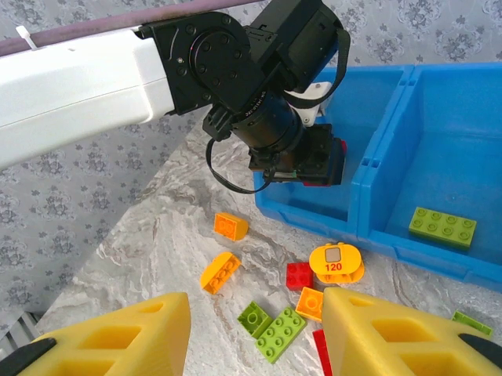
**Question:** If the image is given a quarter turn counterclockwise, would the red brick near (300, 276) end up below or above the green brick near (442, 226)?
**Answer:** below

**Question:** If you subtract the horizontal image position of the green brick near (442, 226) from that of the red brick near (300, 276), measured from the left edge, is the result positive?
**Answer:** no

